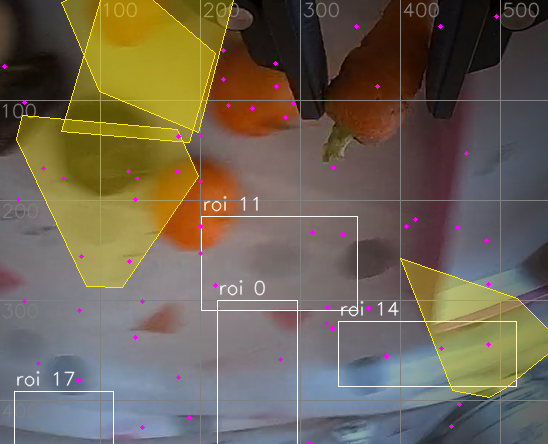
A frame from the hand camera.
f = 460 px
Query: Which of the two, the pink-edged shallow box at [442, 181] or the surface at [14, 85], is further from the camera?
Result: The pink-edged shallow box at [442, 181].
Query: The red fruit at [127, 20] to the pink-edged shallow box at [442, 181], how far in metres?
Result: 0.164 m.
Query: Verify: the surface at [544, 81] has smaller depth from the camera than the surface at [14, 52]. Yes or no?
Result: No.
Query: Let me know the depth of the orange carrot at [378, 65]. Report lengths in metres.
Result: 0.104 m.
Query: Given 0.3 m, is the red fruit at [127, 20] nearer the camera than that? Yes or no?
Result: Yes.
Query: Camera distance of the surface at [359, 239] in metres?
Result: 0.259 m.
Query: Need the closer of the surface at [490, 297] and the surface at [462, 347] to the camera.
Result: The surface at [490, 297].
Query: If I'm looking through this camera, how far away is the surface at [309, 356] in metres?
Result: 0.319 m.
